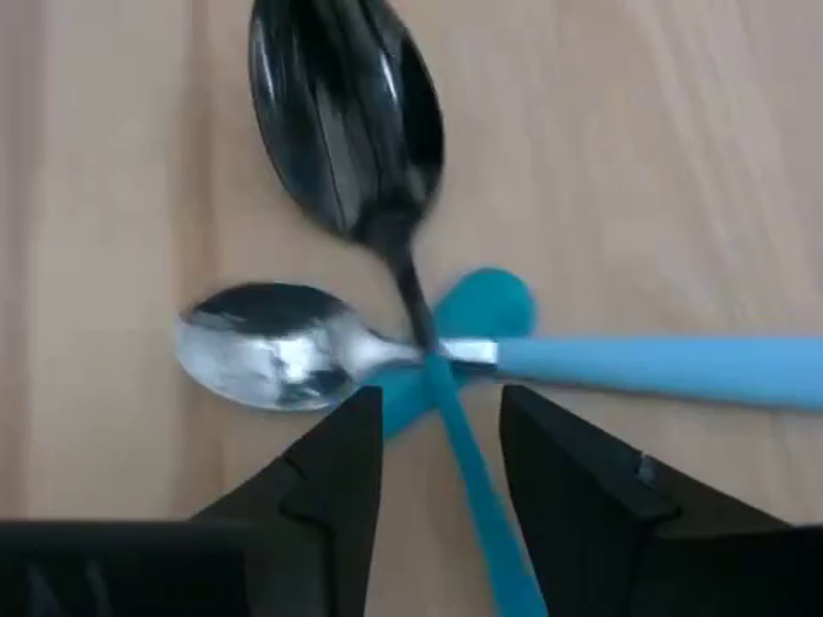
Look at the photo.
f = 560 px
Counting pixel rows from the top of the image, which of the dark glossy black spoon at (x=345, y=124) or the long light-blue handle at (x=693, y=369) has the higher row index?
The long light-blue handle
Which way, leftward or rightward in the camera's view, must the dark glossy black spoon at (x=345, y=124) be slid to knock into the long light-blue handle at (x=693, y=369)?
Rightward
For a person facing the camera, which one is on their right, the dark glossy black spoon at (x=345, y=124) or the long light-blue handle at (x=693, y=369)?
The dark glossy black spoon
